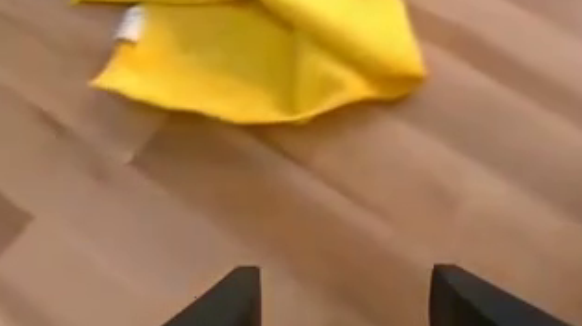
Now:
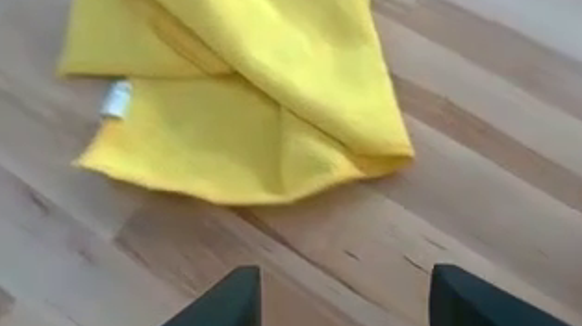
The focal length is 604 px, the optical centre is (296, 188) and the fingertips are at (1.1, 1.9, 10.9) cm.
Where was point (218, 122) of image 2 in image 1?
[233, 45]
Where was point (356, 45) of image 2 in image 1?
out of view
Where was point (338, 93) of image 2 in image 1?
[353, 18]
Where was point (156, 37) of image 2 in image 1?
out of view
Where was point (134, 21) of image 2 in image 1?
out of view
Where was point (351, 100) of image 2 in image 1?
[365, 25]
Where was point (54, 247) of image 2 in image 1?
[70, 169]
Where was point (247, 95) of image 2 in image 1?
[262, 20]
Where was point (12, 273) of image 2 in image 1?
[29, 192]
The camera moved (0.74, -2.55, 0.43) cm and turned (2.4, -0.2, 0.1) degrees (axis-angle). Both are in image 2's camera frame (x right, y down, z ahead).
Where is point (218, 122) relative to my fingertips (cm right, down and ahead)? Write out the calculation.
Same point in image 1: (233, 45)
Lens distortion: small
Without the rotation = (233, 45) rotated by (-2.4, 0.2, -0.1) degrees = (235, 72)
Shift in y = 72 - 122 = -50 px
Pixels from centre = 72 - 188 = -116 px
Depth = (focal length × move down - pixels from centre × move ahead) / shift = (604 × (-2.55) - (-116) × 0.43) / (-50) = (-1540.2 - (-49.88)) / (-50) = -1490.32 / (-50) = 29.8 cm
Right of the camera = (x - centre x) × depth / focal length = (218 - 296) × 29.8 / 604 = -3.8 cm
Down from the camera = (y - centre y) × depth / focal length = (122 - 188) × 29.8 / 604 = -3.3 cm
Offset = (right, down, depth) - fingertips = (-3.8, -3.3, 29.8) - (1.1, 1.9, 10.9) = (-4.9, -5.2, 18.9) cm
Between the fingers? no
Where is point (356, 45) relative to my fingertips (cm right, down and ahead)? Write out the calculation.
Same point in image 1: out of view, so can't triangulate
Depth ≈ 29.2 cm
Right of the camera = (x - centre x) × depth / focal length = (356 - 296) × 29.2 / 604 = 2.9 cm
Down from the camera = (y - centre y) × depth / focal length = (45 - 188) × 29.2 / 604 = -6.9 cm
Offset = (right, down, depth) - fingertips = (2.9, -6.9, 29.2) - (1.1, 1.9, 10.9) = (1.8, -8.8, 18.3) cm
Between the fingers? no
